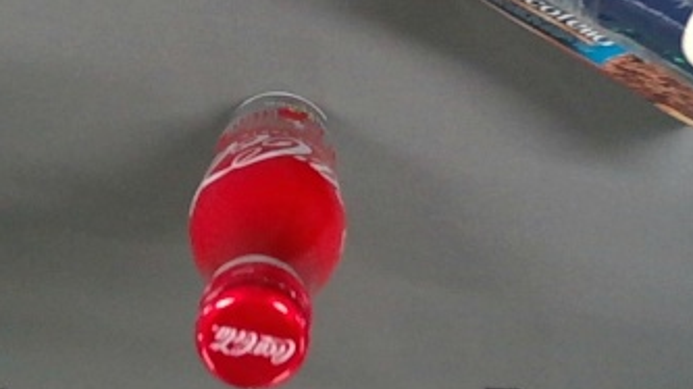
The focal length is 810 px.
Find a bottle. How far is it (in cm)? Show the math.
Location: (267, 206)
Edges: (190, 240), (342, 240)
Apparent size = 342 − 190 = 152 px
Physical size ≈ 4.8 cm
Distance = focal length × physical size ÷ apparent size = 810 × 4.8 ÷ 152 = 25.6 cm
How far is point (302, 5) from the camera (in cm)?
36.3
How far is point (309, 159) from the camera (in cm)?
27.6
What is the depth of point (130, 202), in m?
0.38
